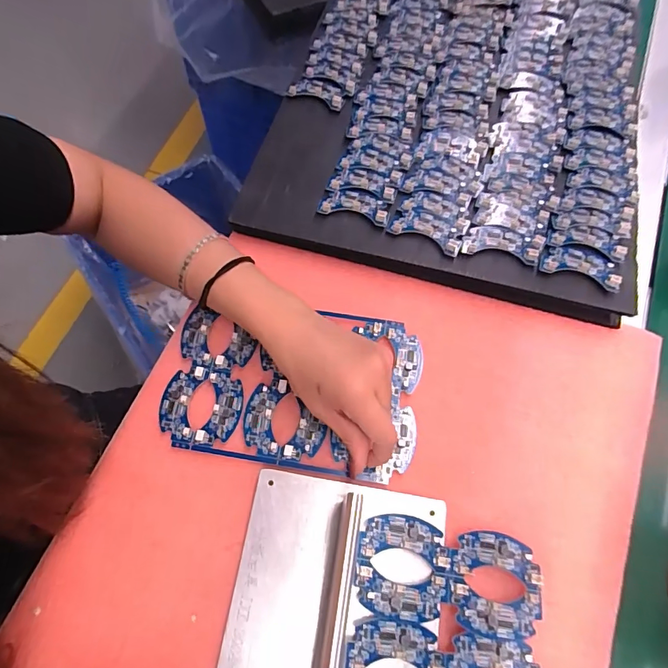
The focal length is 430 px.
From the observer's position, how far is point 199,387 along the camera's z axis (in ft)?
1.15

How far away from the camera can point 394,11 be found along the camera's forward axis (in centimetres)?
57.2

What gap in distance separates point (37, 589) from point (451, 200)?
0.47 metres

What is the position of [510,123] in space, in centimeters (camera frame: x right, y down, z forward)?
(17.8, -21.2, 48.8)

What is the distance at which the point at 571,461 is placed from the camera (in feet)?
1.13

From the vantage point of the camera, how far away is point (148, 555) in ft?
0.97

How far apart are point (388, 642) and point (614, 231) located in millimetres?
392

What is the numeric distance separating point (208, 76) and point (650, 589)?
48.69 inches

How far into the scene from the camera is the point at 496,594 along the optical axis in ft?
0.97

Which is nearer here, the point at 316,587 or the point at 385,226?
the point at 316,587

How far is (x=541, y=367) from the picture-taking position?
381mm

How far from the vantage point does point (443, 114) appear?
48.9 cm

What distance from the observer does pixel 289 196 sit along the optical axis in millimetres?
436

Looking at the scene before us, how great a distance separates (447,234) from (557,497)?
0.24 meters

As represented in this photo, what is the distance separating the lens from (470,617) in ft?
0.90

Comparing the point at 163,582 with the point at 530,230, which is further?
the point at 530,230

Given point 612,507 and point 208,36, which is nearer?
point 612,507

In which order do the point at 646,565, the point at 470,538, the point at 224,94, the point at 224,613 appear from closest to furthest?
the point at 224,613, the point at 470,538, the point at 646,565, the point at 224,94

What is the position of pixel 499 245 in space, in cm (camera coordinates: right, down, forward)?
(14.4, -7.5, 40.7)

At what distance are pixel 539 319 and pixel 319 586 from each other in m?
0.30

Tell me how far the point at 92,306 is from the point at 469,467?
1388mm

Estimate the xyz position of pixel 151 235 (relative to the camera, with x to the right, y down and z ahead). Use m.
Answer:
(-0.155, -0.080, 0.362)

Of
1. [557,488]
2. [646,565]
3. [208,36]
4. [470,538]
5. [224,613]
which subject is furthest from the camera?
[208,36]
